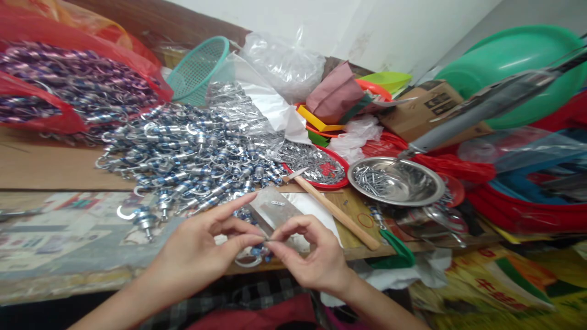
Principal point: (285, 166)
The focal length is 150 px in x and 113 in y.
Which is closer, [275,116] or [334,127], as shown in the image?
[275,116]

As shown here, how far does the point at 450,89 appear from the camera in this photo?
36.7 cm

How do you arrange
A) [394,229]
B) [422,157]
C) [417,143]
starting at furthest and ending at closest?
[422,157], [394,229], [417,143]

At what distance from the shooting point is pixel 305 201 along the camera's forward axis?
0.344 metres

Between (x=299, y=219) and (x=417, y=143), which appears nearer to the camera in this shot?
(x=299, y=219)

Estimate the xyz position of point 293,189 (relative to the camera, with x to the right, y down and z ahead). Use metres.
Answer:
(0.019, 0.076, 0.357)

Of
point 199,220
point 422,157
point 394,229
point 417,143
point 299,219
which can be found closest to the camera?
point 199,220

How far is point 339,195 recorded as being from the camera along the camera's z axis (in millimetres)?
396

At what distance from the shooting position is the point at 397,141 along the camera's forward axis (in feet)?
1.609

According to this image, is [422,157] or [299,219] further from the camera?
[422,157]

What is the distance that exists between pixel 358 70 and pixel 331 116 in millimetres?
302

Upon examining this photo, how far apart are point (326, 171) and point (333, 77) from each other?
13.77 inches

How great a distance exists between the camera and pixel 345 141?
1.593ft

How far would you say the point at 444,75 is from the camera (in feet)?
1.403

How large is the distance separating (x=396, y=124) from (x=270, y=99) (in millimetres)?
409

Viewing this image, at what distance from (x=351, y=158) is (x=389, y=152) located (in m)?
0.120

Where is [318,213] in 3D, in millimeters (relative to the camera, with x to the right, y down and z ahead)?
(75, 143, 333)

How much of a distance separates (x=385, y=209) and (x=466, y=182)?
0.339 metres

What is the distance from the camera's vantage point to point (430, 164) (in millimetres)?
458

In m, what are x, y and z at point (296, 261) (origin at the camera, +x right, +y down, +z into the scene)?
(0.012, 0.137, 0.157)

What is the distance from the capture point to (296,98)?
538 mm

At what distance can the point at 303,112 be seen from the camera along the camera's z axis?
1.617 ft

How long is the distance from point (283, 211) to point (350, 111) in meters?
0.395
